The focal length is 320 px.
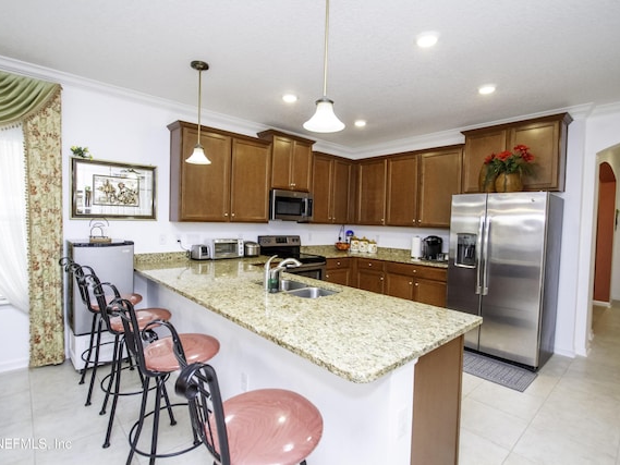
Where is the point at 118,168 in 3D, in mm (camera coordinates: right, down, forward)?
(-1932, -647, 3161)

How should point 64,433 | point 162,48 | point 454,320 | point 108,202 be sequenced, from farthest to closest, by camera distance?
1. point 108,202
2. point 162,48
3. point 64,433
4. point 454,320

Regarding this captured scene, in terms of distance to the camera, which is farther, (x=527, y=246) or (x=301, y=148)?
(x=301, y=148)

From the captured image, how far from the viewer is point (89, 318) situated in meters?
2.70

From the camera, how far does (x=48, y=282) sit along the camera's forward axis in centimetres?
275

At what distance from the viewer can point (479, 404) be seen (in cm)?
254

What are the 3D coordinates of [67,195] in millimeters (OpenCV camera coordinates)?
(-2244, -342, 2883)

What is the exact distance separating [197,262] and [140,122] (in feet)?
5.21

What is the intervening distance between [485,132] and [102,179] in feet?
13.6

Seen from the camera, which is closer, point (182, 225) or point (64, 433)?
point (64, 433)

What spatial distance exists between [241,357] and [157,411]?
0.55m

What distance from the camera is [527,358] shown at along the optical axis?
10.4 ft

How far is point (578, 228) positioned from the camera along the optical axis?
136 inches

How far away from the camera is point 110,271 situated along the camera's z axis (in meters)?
2.74

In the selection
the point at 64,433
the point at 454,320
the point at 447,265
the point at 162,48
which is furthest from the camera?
the point at 447,265

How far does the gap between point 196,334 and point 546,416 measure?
2570 mm

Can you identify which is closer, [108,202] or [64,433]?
[64,433]

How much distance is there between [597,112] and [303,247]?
3.72m

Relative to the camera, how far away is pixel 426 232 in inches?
183

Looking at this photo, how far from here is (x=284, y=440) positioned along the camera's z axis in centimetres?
106

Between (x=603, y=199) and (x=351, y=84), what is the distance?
222 inches

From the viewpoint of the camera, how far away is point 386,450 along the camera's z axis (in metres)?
1.24

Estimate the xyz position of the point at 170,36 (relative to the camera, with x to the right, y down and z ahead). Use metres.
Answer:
(-0.97, -1.36, 2.20)
